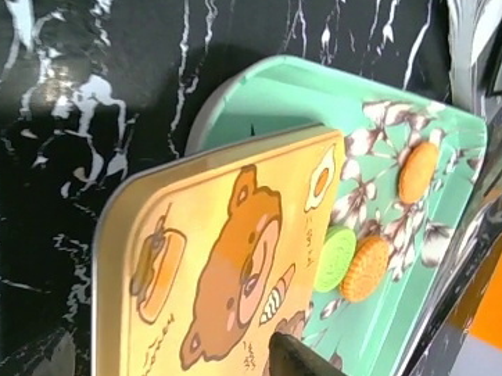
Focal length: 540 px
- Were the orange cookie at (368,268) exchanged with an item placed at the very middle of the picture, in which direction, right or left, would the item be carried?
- right
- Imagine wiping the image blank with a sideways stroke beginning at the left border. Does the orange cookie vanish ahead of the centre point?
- no
